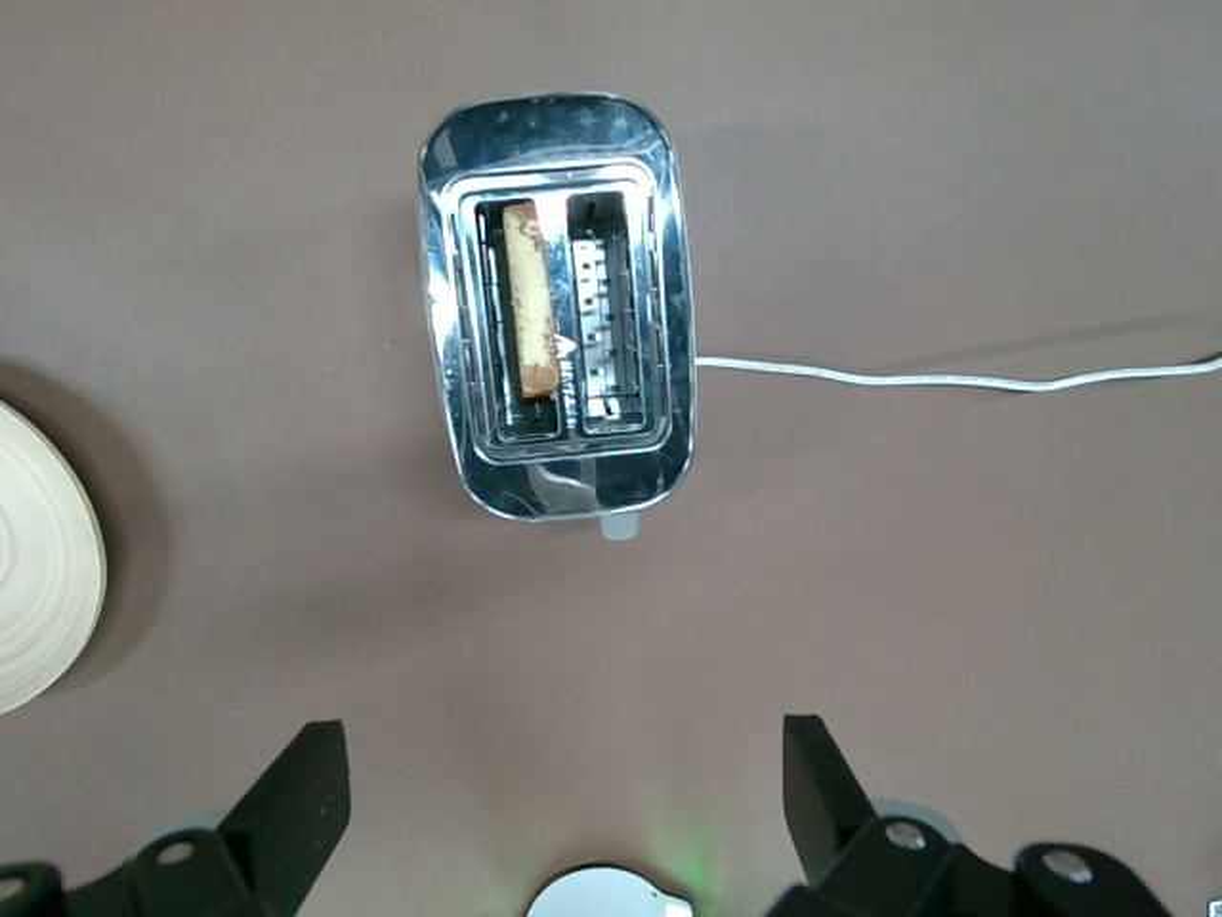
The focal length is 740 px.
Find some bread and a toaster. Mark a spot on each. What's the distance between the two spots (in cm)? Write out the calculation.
Bread: at (533, 300), depth ≈ 43.1 cm
Toaster: at (556, 469), depth ≈ 45.2 cm
Offset in the image plane ≈ 9.9 cm
Depth offset = 45.2 − 43.1 = 2.1 cm
Distance = √(offset in the image plane² + depth offset²) = √(9.9² + 2.1²) = 10.1 cm
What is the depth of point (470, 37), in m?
0.562
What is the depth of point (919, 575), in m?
0.676
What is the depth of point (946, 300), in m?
0.626
